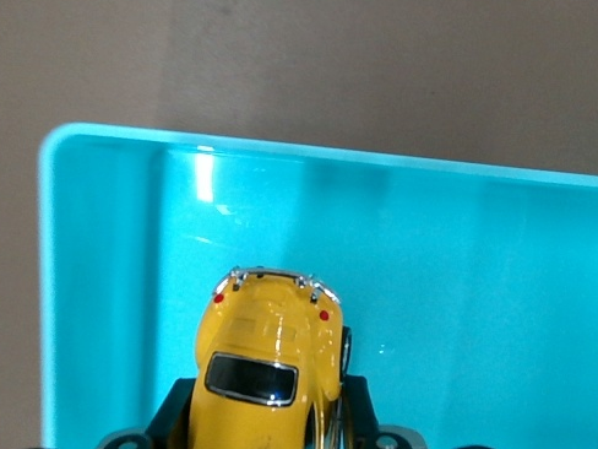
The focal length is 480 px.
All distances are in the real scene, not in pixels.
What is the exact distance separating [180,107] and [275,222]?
0.084m

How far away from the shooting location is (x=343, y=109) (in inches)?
10.57

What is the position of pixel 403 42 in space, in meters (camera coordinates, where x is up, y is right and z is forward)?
(0.102, 0.058, 0.264)

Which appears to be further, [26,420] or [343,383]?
[26,420]

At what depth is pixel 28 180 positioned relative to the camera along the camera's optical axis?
0.273m

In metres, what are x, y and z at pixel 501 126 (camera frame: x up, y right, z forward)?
(0.056, 0.117, 0.272)

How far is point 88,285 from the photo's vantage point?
207 mm

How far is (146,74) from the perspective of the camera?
0.263m

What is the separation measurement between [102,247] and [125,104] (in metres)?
0.093

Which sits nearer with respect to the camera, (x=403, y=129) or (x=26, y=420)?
(x=403, y=129)

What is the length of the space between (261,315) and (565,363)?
258 millimetres

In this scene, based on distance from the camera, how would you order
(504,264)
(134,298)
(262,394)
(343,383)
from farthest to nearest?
(504,264), (134,298), (343,383), (262,394)

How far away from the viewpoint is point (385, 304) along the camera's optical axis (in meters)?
0.289

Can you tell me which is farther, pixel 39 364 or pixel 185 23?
pixel 39 364

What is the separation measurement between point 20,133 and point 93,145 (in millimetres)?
111

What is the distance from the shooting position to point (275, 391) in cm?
12.2

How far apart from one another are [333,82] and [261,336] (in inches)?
7.06

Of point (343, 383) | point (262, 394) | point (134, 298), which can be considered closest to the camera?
point (262, 394)

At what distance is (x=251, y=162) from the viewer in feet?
0.884

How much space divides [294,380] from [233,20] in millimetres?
208

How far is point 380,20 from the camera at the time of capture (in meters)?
0.262

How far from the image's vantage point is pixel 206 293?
285 millimetres

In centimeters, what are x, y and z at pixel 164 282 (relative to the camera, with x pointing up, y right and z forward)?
(-3.5, -8.0, 28.2)
